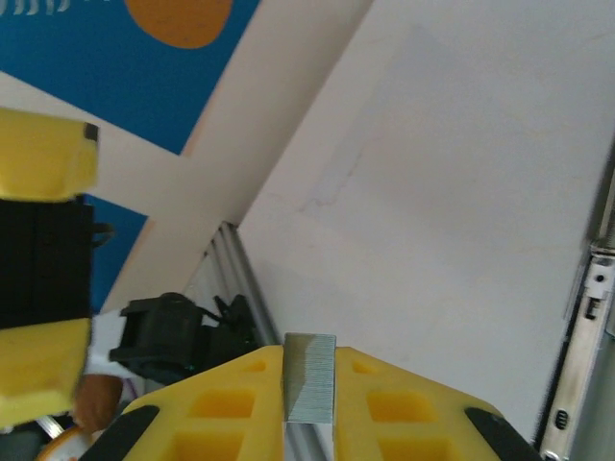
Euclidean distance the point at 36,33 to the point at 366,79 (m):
0.44
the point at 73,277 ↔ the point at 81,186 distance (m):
0.08
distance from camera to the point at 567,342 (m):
0.19
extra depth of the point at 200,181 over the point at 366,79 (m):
0.17
